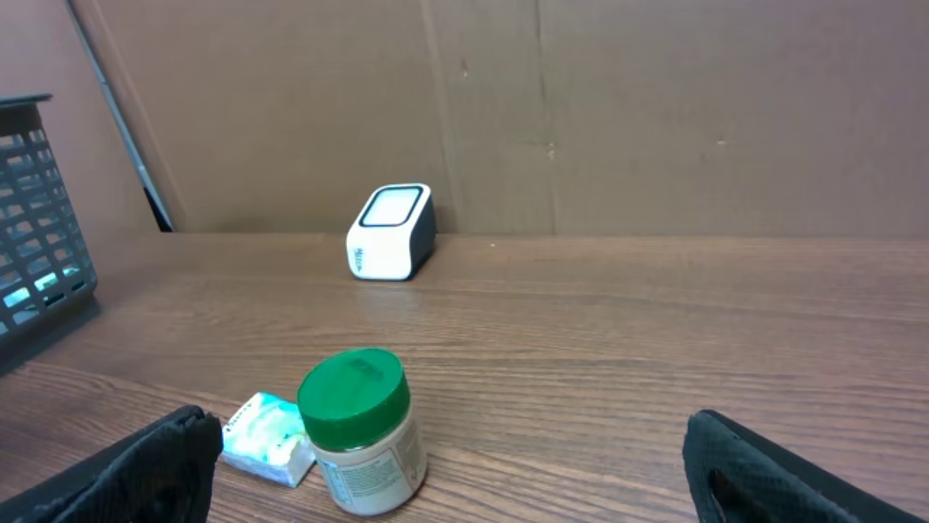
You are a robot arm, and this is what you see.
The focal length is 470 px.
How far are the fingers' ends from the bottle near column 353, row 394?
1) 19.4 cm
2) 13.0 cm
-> 1
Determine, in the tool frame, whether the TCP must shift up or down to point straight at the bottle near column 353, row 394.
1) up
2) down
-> 2
